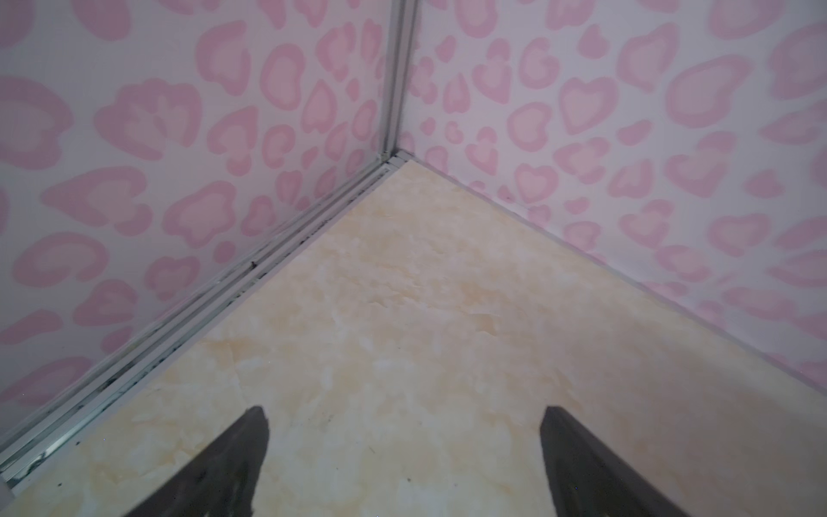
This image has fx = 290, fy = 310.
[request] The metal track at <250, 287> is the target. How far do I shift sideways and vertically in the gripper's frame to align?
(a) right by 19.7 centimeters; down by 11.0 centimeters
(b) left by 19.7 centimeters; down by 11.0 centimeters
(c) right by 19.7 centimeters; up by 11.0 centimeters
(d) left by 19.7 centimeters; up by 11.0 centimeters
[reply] b
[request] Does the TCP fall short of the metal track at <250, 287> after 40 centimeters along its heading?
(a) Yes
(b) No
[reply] b
